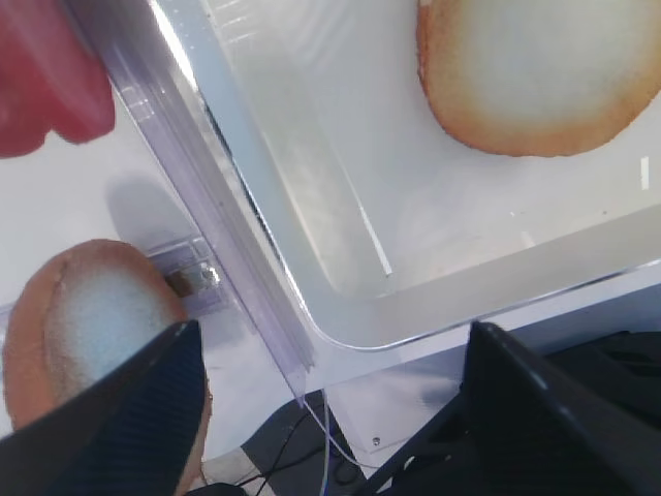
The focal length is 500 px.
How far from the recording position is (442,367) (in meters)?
0.535

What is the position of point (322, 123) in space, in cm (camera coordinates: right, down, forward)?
(-0.4, -4.0, 19.8)

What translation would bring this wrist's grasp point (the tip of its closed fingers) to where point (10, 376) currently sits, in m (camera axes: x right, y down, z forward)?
(-0.088, 0.013, 0.016)

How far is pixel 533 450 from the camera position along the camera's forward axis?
0.280 feet

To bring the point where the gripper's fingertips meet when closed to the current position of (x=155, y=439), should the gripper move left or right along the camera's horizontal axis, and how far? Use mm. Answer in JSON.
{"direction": "left", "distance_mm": 33}

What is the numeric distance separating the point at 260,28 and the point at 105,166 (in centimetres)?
8.2

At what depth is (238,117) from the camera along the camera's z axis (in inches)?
7.49

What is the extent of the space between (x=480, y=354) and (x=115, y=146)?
0.520 ft

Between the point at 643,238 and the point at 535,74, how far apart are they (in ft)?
0.306

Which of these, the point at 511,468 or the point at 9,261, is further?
the point at 9,261

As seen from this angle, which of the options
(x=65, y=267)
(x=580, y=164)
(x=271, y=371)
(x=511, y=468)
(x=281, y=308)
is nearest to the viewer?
(x=511, y=468)

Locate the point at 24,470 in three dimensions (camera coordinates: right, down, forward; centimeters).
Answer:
(-3.8, 3.0, 6.3)

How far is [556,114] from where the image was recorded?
18.1 cm

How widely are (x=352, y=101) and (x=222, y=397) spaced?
0.163 meters

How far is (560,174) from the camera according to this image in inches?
8.35

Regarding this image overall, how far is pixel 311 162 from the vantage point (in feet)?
0.673

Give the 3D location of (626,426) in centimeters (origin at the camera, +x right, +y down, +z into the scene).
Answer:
(4.3, 2.9, 7.4)

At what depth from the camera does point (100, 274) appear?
17.2 centimetres

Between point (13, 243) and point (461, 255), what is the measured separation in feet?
0.629

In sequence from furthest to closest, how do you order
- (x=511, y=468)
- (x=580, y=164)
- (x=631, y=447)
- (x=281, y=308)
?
(x=281, y=308) > (x=580, y=164) > (x=511, y=468) > (x=631, y=447)

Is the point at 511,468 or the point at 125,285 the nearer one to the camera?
the point at 511,468

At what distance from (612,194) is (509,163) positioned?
49mm

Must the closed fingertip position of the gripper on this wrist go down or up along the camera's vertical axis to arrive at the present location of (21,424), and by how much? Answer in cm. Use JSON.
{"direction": "down", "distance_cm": 2.6}

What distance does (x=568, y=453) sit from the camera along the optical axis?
73mm

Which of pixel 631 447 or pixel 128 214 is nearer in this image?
pixel 631 447

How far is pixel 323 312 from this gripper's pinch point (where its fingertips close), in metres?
0.108

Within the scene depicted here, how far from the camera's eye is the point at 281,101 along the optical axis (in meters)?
0.193
